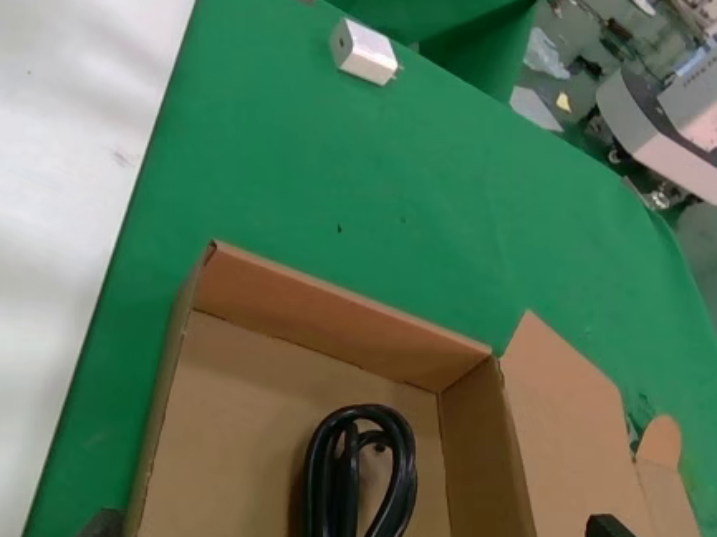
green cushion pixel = Green cushion not found.
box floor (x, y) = column 230, row 461
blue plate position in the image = Not visible.
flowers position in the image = Not found.
